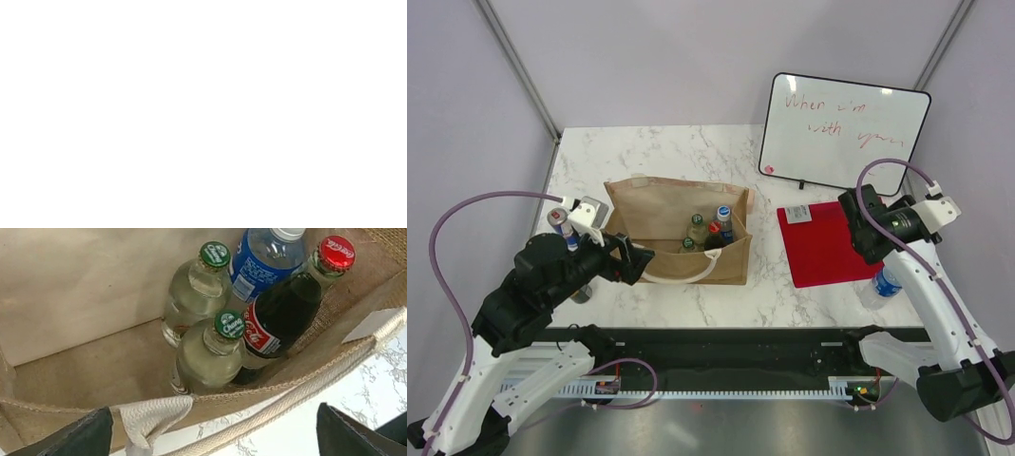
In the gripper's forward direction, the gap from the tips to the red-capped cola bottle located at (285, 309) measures 16.2 cm.
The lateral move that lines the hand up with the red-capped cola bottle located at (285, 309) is 5.9 cm right.
